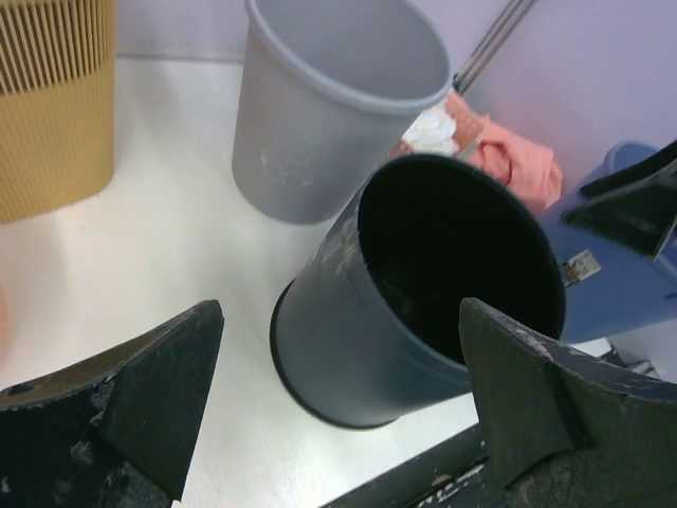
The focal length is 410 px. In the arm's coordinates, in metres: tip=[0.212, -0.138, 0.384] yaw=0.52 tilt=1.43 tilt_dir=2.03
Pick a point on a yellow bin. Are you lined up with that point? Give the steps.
Yellow bin: pixel (57, 42)
Spot straight below the gripper: (217, 435)
Error right in the image ≈ -0.189 m
Error up in the image ≈ 0.252 m
Image right, in the arm's axes = (cos(yaw), sin(yaw)) = (cos(0.52), sin(0.52)) = (0.868, 0.497)
Image up, in the arm's axes = (-sin(yaw), cos(yaw)) = (-0.497, 0.868)
Move = error right · image right + error up · image up = -0.189 · (0.868, 0.497) + 0.252 · (-0.497, 0.868) = (-0.289, 0.125) m
Target = tip + move = (0.212, -0.138) + (-0.289, 0.125) = (-0.077, -0.013) m
Length of the move = √((-0.289)² + 0.125²) = 0.315 m
Lined up (within 0.02 m)? 0.315 ≥ 0.02, so no
